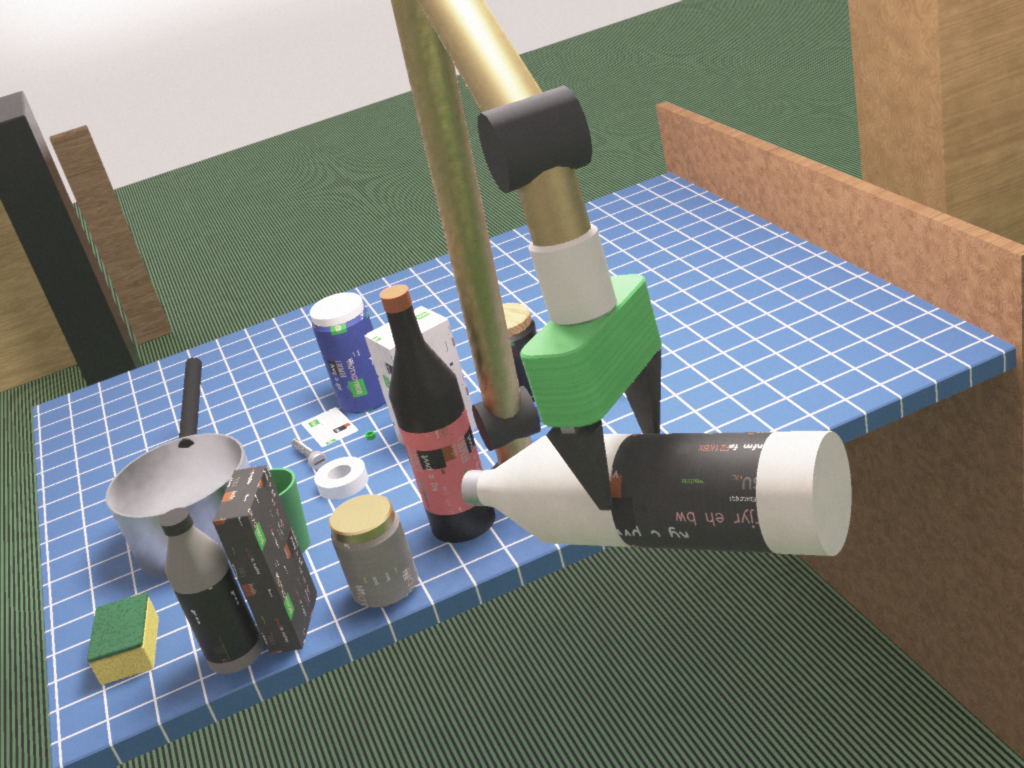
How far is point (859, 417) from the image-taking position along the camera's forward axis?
137.2 centimetres

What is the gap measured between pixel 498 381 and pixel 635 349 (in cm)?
41.9

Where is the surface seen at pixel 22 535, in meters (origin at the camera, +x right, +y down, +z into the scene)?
(-1.233, 0.382, 2.976)

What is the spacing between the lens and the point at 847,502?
2.835ft

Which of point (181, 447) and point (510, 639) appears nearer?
point (181, 447)

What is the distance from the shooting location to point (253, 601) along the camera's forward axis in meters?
1.202

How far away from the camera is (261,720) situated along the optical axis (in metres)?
2.205

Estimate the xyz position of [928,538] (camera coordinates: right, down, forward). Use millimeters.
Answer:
(629, 233, 1783)

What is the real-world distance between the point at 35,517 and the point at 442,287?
5.380 ft

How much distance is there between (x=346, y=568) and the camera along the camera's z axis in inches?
48.92

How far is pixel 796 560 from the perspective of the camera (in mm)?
2256

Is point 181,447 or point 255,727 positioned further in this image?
point 255,727

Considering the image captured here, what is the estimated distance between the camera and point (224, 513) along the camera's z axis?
3.804 ft

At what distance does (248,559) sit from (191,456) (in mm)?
366

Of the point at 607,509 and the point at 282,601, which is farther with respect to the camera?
the point at 282,601

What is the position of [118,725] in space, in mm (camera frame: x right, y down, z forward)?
(-398, 346, 1196)

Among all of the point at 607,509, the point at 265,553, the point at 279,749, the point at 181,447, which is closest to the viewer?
the point at 607,509

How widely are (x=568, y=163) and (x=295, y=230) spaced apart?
3.774 meters

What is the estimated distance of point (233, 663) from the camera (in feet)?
4.005

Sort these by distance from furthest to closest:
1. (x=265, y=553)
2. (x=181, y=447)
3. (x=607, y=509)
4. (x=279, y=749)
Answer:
(x=279, y=749) > (x=181, y=447) > (x=265, y=553) > (x=607, y=509)

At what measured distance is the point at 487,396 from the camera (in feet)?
4.250

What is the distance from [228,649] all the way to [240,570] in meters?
0.092

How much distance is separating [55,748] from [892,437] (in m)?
1.217
